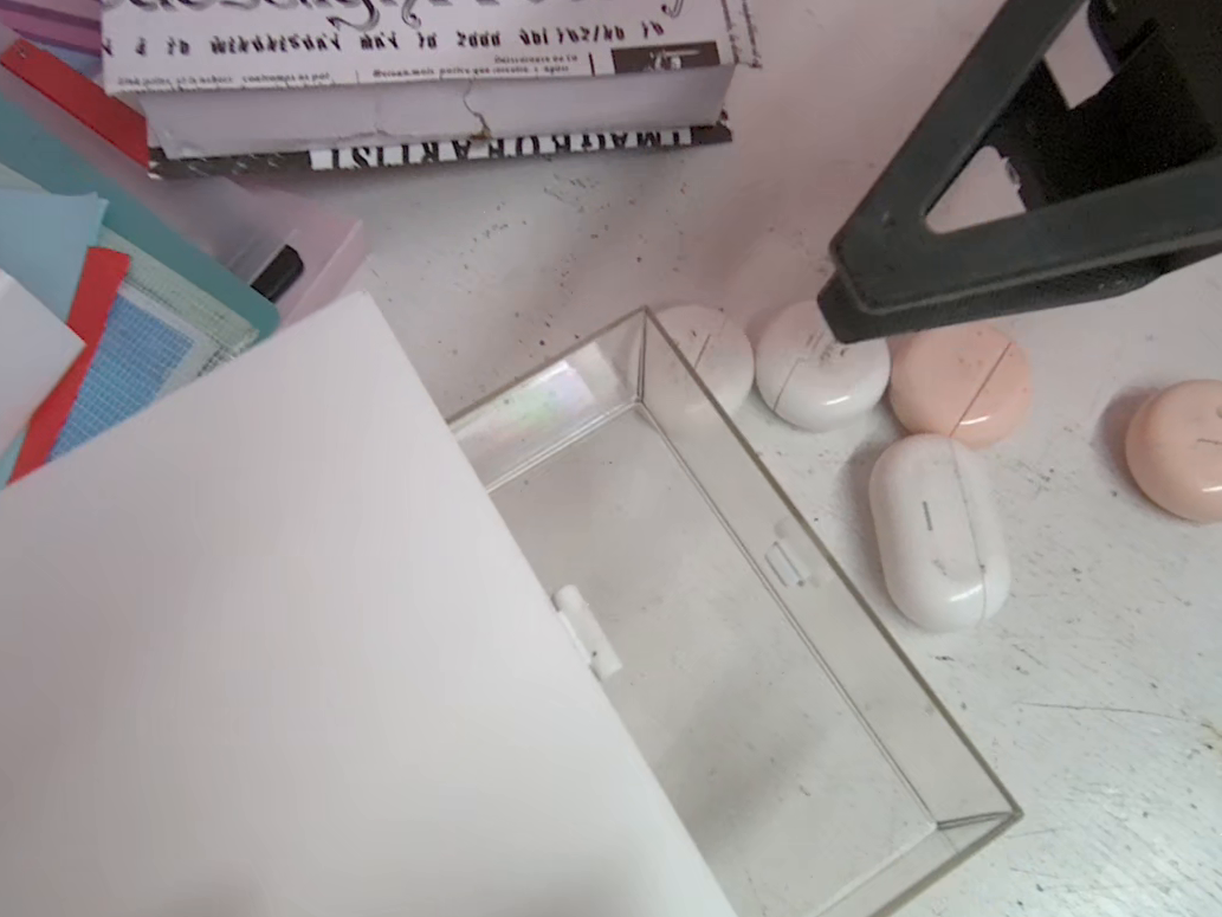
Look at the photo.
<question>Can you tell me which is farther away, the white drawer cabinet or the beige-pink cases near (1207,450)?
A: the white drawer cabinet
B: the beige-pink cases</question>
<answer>B</answer>
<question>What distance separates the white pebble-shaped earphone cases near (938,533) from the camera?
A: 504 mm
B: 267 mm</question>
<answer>B</answer>
